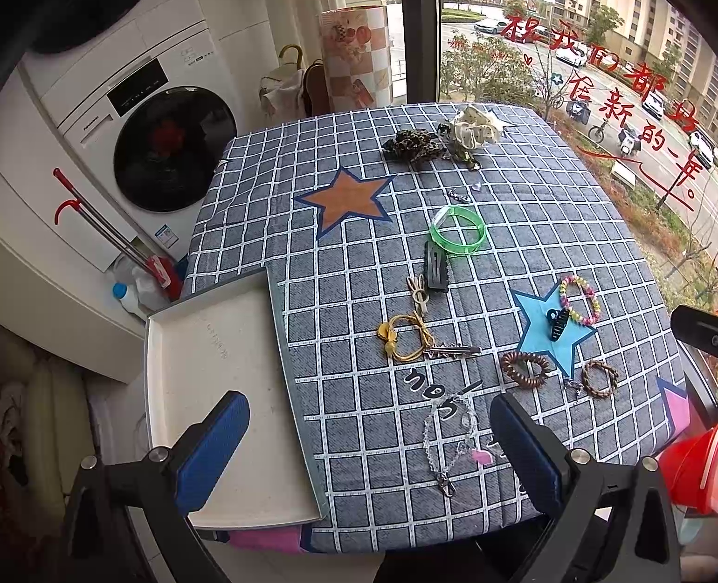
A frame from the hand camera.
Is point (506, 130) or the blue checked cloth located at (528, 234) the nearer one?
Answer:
The blue checked cloth located at (528, 234).
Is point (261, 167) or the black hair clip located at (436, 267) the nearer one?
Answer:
The black hair clip located at (436, 267).
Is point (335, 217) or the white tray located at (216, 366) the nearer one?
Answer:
The white tray located at (216, 366).
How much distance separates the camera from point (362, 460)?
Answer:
It's roughly 26.1 centimeters from the lens.
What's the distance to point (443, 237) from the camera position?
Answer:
The depth is 35.2 centimeters.
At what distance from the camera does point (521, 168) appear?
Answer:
That's 43.1 centimeters.
